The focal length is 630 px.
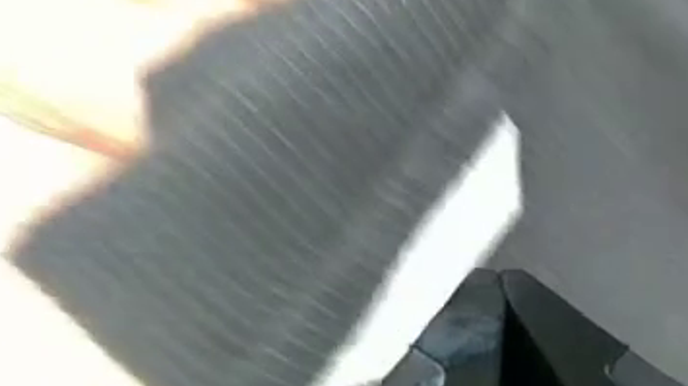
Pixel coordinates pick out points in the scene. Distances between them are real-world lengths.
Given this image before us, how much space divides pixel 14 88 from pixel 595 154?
14.5 centimetres

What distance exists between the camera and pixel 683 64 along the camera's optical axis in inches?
6.49

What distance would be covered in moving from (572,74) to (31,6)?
0.455 feet

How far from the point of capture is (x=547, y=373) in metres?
0.071

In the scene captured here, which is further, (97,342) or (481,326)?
(97,342)

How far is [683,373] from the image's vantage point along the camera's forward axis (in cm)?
14.6

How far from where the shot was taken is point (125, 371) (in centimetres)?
14.3

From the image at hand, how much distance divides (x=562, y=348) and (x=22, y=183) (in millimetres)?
132

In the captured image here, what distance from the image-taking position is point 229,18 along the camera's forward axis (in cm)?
16.5

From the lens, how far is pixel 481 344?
7.3 centimetres

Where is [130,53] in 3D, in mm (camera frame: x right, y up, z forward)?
(-52, 35, 166)

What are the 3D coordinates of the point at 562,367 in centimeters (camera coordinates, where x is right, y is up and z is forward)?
(2.4, -1.9, 6.7)

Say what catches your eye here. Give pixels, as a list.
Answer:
- grey towel (570, 286)
- cloth (404, 140)

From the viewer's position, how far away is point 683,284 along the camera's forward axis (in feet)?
0.503

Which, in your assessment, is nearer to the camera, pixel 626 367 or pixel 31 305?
pixel 626 367

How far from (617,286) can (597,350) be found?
91 mm

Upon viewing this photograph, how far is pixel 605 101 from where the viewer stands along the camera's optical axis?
0.534 ft
